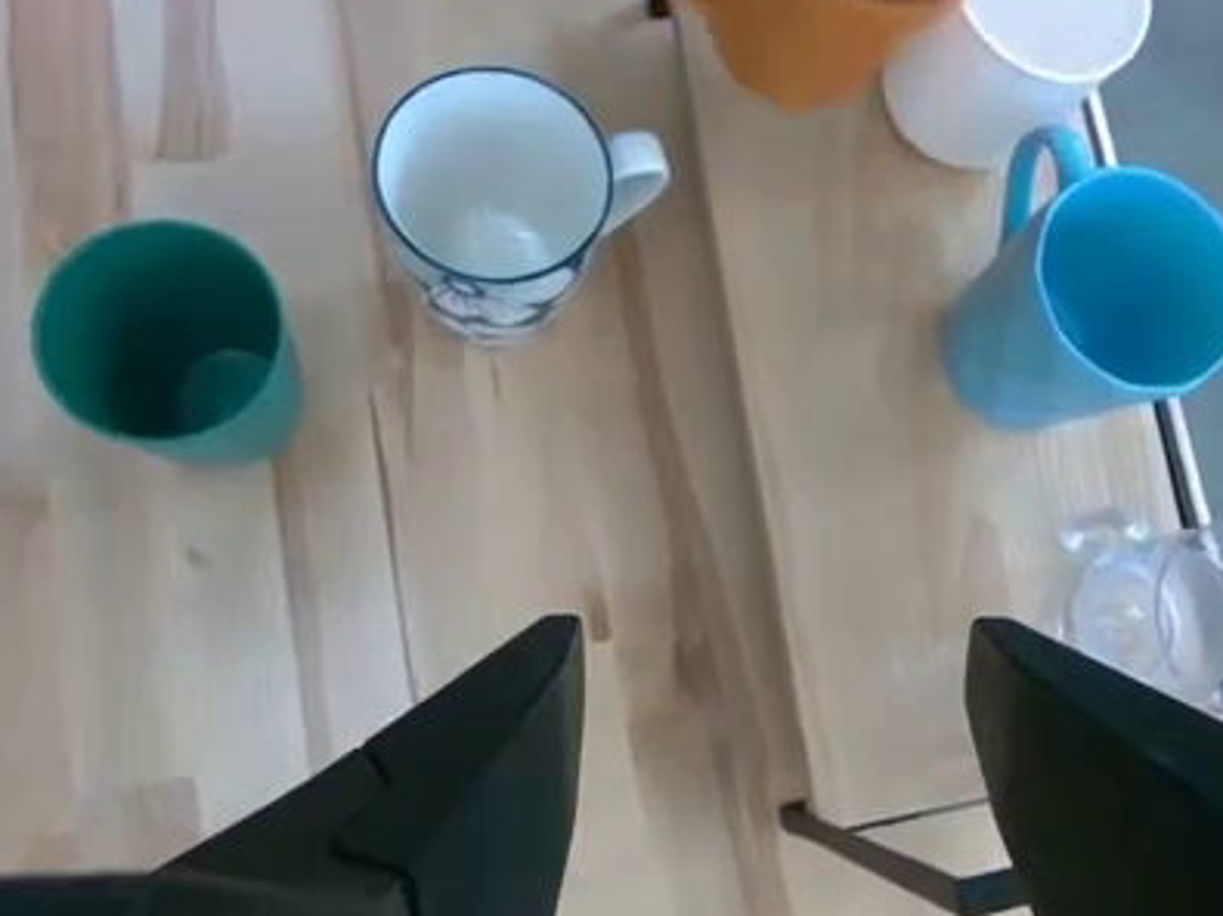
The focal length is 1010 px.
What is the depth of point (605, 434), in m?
0.463
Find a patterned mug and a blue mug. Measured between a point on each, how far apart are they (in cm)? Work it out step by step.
Patterned mug: at (490, 196), depth ≈ 39.8 cm
Blue mug: at (1106, 292), depth ≈ 41.9 cm
Difference in the image plane ≈ 25.4 cm
Depth difference = 41.9 - 39.8 = 2.1 cm
Distance = √(difference in the image plane² + depth difference²) = √(25.4² + 2.1²) = 25.5 cm
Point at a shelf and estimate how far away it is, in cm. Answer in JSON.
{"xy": [853, 524], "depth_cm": 43.1}
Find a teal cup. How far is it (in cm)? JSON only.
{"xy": [165, 332], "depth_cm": 39.8}
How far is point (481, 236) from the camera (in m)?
0.416
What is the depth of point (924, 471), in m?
0.441
